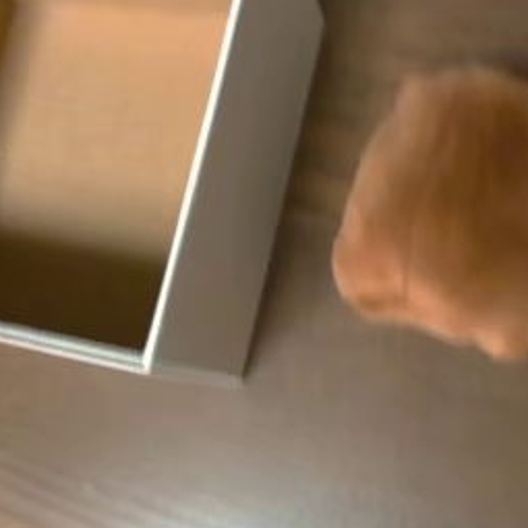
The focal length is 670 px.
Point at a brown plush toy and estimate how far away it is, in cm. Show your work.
Pixel: (448, 239)
Opposite edges: (424, 330), (501, 72)
Size in pixels = sqrt((501 - 424)**2 + (330 - 72)**2) = 269 px
Actual size ~ 9.6 cm
Depth = focal length * actual size / size in pixels = 670 * 9.6 / 269 = 23.9 cm
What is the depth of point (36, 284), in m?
0.356
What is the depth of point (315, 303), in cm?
32.1
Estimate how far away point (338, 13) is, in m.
0.336
